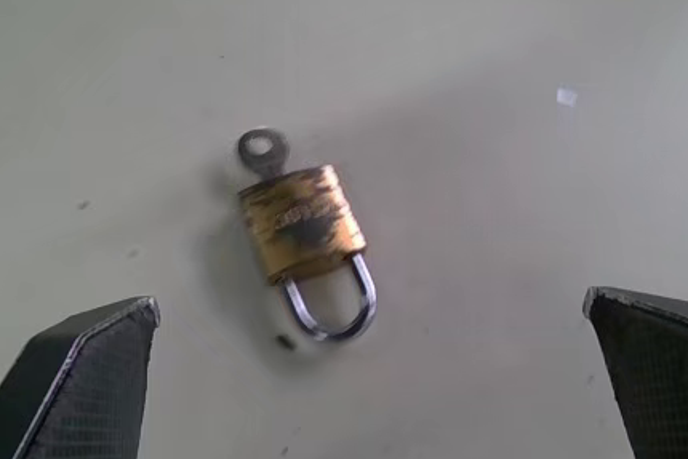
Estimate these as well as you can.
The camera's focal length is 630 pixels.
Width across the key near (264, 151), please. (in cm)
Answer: approx. 1.2 cm
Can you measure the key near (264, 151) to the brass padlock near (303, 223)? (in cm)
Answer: approx. 2.4 cm
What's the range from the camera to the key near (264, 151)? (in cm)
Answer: approx. 15.1 cm
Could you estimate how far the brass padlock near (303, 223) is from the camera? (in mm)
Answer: approx. 138 mm
